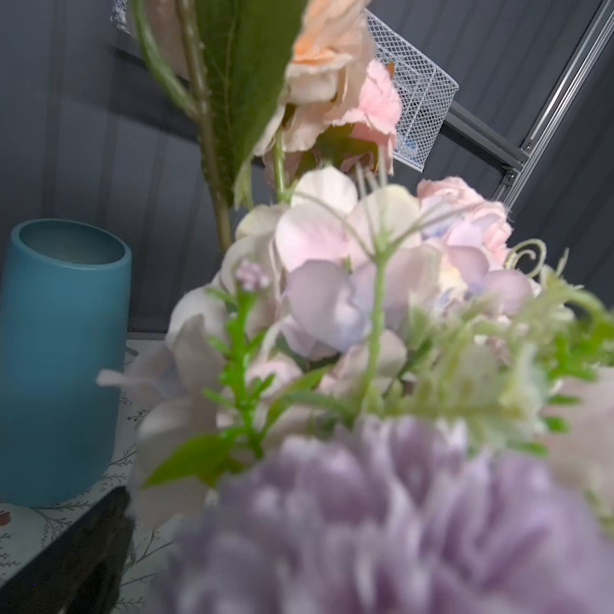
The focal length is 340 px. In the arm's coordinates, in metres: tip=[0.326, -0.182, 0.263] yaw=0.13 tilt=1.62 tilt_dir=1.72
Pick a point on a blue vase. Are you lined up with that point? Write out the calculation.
Blue vase: pixel (61, 316)
Spot straight below the gripper: (300, 506)
Offset right in the picture ≈ -0.143 m
Offset up in the picture ≈ 0.140 m
Picture right, in the arm's axes = (cos(yaw), sin(yaw)) = (cos(0.13), sin(0.13)) = (0.992, 0.130)
Picture up, in the arm's axes = (-sin(yaw), cos(yaw)) = (-0.130, 0.992)
Move = offset right × picture right + offset up × picture up = -0.143 × (0.992, 0.130) + 0.140 × (-0.130, 0.992) = (-0.160, 0.120) m
New position = tip + move = (0.326, -0.182) + (-0.160, 0.120) = (0.166, -0.062) m
Length of the move = √((-0.160)² + 0.120²) = 0.200 m
Lined up (within 0.02 m)? 0.200 ≥ 0.02, so no
